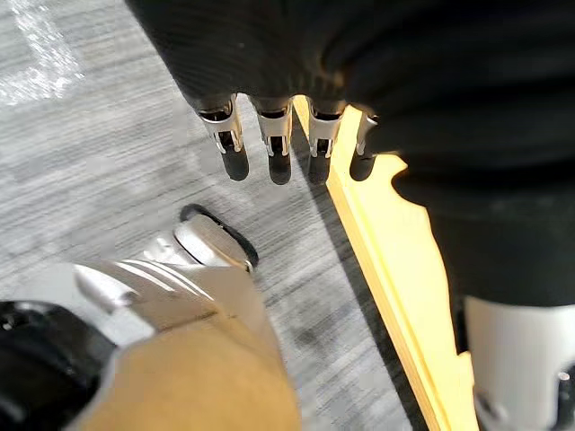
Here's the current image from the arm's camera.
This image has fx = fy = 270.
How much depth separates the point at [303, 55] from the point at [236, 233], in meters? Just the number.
0.50

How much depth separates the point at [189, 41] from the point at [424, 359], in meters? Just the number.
0.40

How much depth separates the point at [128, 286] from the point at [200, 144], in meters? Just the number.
0.41

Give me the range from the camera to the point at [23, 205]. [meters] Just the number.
0.46

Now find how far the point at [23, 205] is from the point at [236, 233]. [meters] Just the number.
0.36

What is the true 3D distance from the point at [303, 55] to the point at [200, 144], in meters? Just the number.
0.54

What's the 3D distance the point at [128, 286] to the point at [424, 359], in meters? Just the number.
0.50

